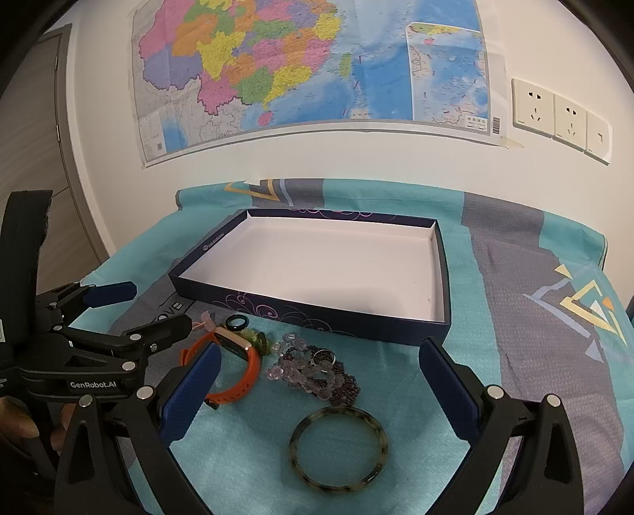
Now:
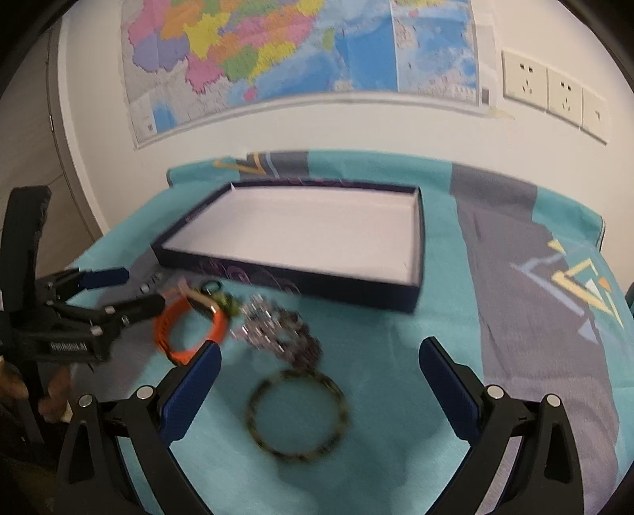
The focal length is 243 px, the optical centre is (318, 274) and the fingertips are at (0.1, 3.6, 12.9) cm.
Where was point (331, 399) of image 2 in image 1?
[371, 433]
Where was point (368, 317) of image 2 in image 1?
[399, 354]
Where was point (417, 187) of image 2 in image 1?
[435, 221]
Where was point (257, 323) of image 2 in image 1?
[292, 362]
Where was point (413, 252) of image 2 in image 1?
[435, 287]
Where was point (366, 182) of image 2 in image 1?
[383, 213]
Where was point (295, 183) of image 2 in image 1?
[313, 213]
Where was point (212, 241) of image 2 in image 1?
[233, 273]
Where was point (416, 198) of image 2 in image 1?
[433, 230]
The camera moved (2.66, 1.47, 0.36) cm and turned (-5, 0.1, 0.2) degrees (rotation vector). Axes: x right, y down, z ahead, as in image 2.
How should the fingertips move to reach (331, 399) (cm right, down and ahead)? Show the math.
Same point in image 1: (371, 433)
Lens distortion: too large to triangulate
Depth ~ 13.7 cm
Right of the camera ~ 0.8 cm
Down from the camera ~ 7.8 cm
Offset = (right, down, depth) - fingertips = (0.8, 7.8, 13.7) - (0.1, 3.6, 12.9) = (0.7, 4.2, 0.8) cm
Between the fingers? no
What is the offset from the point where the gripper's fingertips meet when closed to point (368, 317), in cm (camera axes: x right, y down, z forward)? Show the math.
Same point in image 1: (399, 354)
Lens distortion: too large to triangulate
Depth ~ 18.0 cm
Right of the camera = (x - centre x) * depth / focal length = (368 - 318) * 18.0 / 243 = 3.7 cm
Down from the camera = (y - centre y) * depth / focal length = (317 - 274) * 18.0 / 243 = 3.2 cm
Offset = (right, down, depth) - fingertips = (3.7, 3.2, 18.0) - (0.1, 3.6, 12.9) = (3.6, -0.4, 5.1) cm
Between the fingers? no
